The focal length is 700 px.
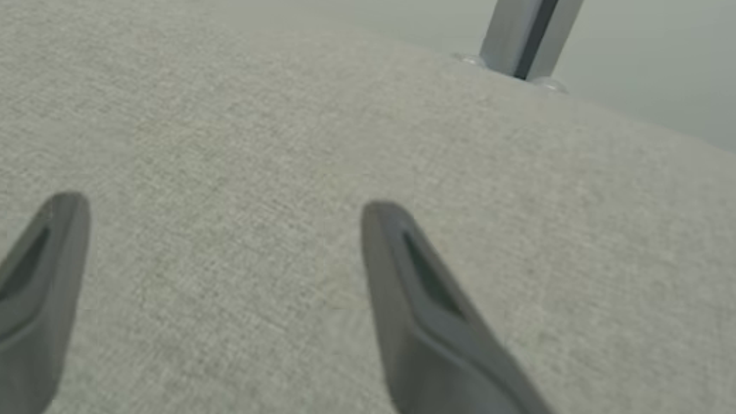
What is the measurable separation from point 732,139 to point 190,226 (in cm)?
55.0

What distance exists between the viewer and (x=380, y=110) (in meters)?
0.264

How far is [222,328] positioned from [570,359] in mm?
84

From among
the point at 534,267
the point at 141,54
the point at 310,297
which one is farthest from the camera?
the point at 141,54

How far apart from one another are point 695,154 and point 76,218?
0.276m

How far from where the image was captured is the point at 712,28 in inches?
22.81

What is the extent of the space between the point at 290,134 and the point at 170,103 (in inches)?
1.74

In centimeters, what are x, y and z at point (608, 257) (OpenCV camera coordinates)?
(6.8, 1.4, 21.8)

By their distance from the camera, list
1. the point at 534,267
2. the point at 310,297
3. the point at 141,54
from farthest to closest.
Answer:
the point at 141,54, the point at 534,267, the point at 310,297

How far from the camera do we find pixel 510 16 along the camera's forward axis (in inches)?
24.65

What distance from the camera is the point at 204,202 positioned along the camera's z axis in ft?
0.631

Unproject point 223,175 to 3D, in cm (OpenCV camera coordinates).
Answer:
(-4.4, -1.0, 20.4)

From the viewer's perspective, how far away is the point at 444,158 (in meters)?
0.245

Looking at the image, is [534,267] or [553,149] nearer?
[534,267]

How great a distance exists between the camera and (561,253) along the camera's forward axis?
0.703 feet

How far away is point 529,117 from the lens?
0.960ft

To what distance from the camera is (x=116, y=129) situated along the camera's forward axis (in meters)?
0.212

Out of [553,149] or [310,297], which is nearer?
[310,297]

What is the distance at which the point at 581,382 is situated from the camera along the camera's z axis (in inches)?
6.84

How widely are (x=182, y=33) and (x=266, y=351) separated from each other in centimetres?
17.8

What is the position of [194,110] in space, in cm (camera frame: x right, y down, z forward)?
(-6.0, -3.4, 23.1)

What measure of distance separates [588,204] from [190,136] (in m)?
0.133
